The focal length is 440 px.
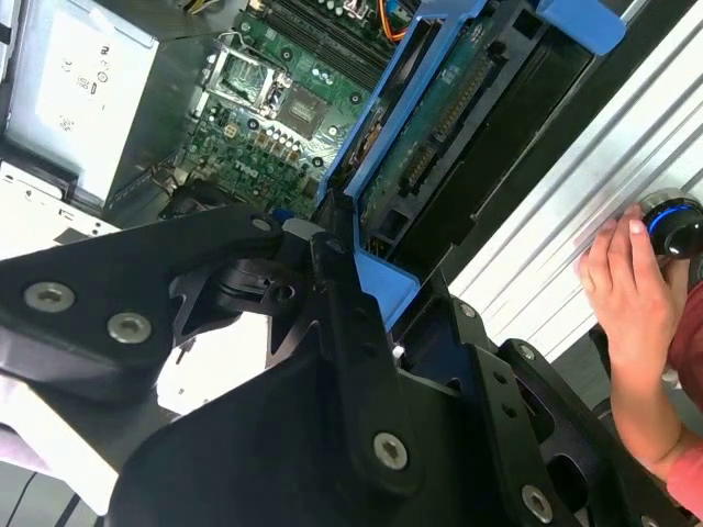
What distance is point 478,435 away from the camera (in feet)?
0.27

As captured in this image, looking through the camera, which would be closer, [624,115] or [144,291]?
[144,291]

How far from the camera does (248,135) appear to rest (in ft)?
1.46

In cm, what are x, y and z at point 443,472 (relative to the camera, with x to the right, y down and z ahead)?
(1.6, 3.6, 7.4)

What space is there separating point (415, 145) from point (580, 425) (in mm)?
84

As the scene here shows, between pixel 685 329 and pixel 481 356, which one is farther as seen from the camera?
pixel 685 329

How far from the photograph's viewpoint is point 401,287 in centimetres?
12.5

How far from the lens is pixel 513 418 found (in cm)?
8.5

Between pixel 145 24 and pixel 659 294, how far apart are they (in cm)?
54.0

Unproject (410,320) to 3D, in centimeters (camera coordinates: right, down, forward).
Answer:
(1.9, 1.9, 13.8)

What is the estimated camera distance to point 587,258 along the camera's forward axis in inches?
20.04

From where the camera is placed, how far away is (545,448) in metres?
0.10

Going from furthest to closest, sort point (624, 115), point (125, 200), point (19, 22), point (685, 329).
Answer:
1. point (685, 329)
2. point (624, 115)
3. point (125, 200)
4. point (19, 22)

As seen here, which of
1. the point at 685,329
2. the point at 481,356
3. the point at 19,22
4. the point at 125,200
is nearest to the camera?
the point at 481,356

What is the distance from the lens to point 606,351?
96.0 cm

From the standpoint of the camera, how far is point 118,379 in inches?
2.56

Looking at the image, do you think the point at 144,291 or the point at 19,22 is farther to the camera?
the point at 19,22

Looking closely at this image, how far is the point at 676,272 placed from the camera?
0.48 meters

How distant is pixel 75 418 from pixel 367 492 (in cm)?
4.4

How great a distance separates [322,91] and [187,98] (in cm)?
12.6

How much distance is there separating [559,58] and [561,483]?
3.88 inches

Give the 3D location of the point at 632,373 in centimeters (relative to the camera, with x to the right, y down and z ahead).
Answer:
(35.9, 14.5, 54.8)

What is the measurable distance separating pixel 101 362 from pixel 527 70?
0.11 metres
